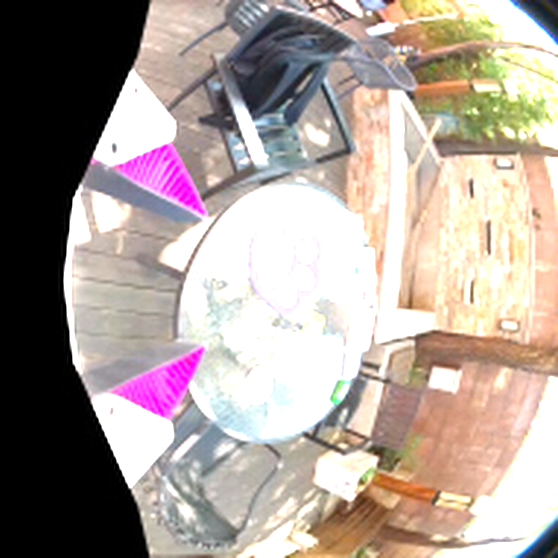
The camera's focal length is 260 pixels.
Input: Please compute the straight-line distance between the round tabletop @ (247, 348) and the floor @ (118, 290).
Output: Roughly 0.77 m
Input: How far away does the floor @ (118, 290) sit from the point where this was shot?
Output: Roughly 0.99 m
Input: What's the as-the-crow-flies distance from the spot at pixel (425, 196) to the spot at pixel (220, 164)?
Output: Roughly 3.19 m
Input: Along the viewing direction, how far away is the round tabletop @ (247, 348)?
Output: Roughly 0.60 m
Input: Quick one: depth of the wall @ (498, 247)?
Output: Roughly 2.36 m
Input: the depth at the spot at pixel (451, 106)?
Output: Roughly 2.22 m
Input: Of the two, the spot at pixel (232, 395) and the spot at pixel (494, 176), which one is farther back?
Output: The spot at pixel (494, 176)
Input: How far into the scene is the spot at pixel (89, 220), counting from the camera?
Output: Roughly 0.86 m
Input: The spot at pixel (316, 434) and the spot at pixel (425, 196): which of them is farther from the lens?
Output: The spot at pixel (425, 196)
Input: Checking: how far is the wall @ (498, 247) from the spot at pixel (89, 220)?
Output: Roughly 3.96 m
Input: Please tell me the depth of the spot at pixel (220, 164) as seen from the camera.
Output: Roughly 1.28 m
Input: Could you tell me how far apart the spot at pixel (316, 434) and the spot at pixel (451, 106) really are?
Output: Roughly 4.01 m
